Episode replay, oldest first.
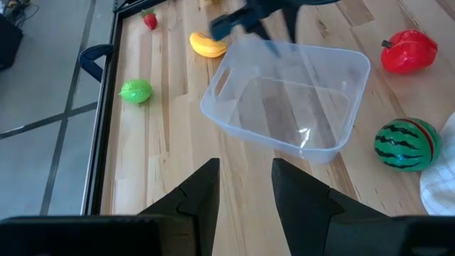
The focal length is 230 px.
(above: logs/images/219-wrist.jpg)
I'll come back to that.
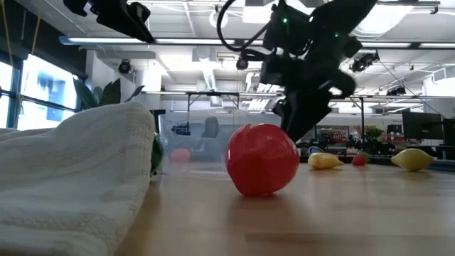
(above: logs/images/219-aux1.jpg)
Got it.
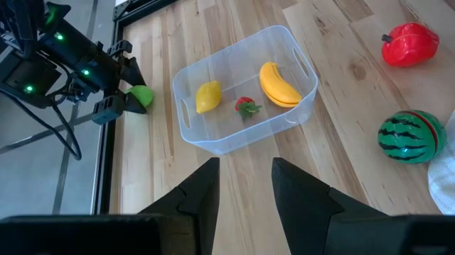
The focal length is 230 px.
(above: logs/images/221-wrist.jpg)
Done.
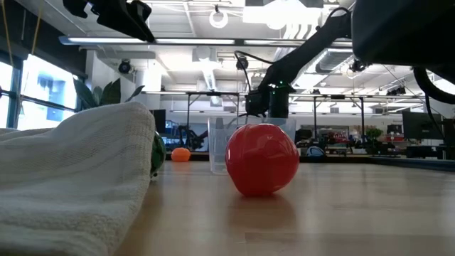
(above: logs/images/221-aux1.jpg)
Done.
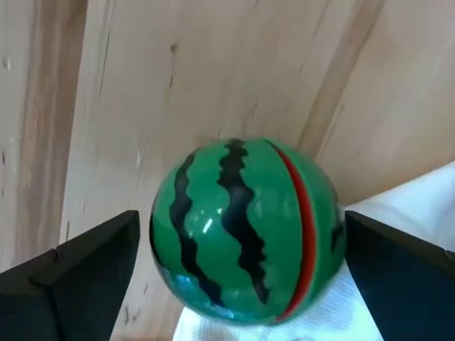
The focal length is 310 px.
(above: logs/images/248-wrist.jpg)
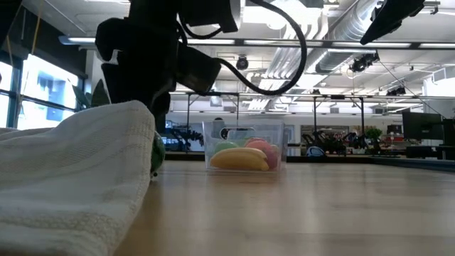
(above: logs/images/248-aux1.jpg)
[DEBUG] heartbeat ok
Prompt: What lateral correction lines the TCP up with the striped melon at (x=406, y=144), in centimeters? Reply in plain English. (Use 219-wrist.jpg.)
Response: Roughly 18.5 cm to the right for the striped melon at (x=406, y=144).

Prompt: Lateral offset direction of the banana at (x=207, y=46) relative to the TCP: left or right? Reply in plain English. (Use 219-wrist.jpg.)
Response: Confirmed: left.

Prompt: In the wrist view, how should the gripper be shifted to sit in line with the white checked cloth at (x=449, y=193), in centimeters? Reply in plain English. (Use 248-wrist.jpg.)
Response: I'd say 8.4 cm to the right and 0.5 cm up.

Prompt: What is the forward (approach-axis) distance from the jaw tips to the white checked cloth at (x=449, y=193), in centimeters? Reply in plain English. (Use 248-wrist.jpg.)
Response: It's 1.7 cm.

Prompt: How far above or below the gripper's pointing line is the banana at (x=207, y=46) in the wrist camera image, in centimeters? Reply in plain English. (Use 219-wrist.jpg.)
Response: That's 5.6 cm up, gripper frame.

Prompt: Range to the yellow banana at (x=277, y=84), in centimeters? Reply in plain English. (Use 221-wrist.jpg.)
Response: About 34.4 cm from the camera.

